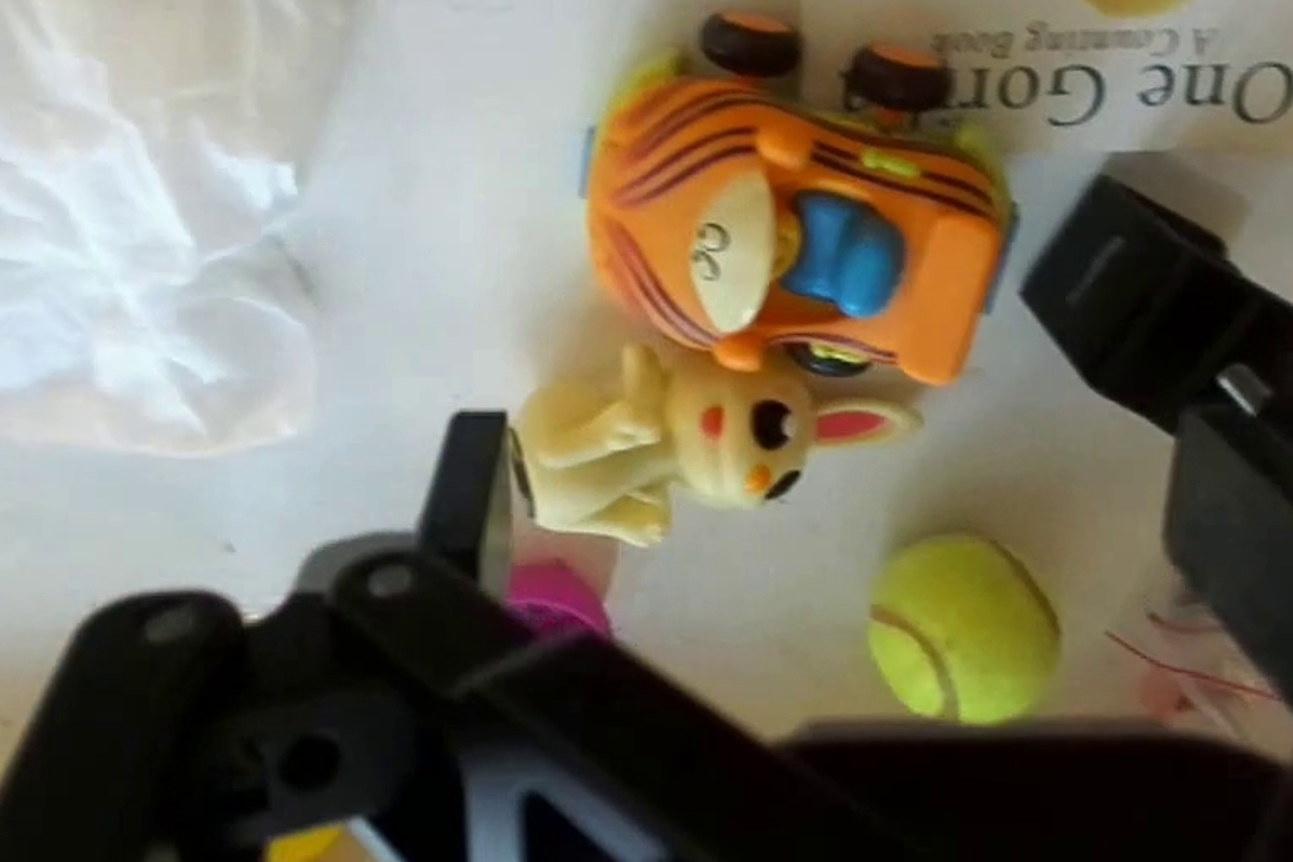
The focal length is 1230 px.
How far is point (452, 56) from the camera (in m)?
0.366
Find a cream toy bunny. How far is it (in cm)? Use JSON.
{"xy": [709, 428], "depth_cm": 37.1}
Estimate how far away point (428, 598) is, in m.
0.111
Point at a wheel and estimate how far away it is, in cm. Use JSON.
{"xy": [746, 41], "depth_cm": 33.9}
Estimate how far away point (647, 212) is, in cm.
33.3
